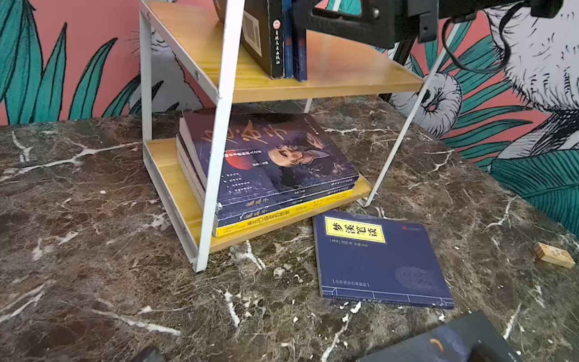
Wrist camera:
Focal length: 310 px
* **the worktop at pixel [23, 252] camera depth (cm):** 33.6
* **the surface at [0, 31] camera depth (cm):** 41.8
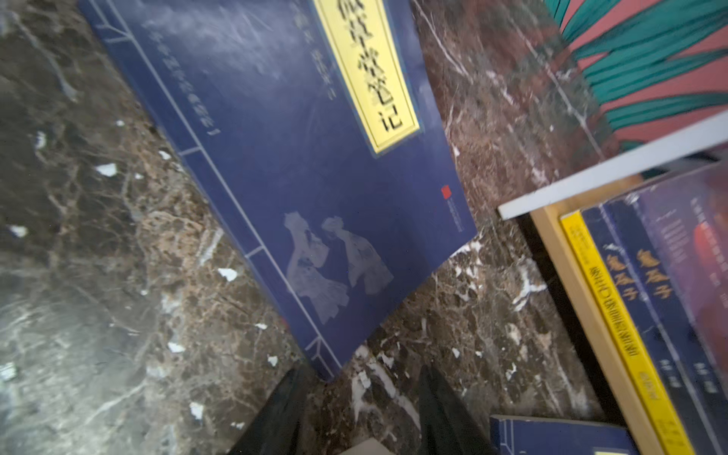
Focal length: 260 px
* **the surface at [288, 272] camera depth (cm):** 12.3
* **the surface at [131, 239] camera depth (cm):** 11.5
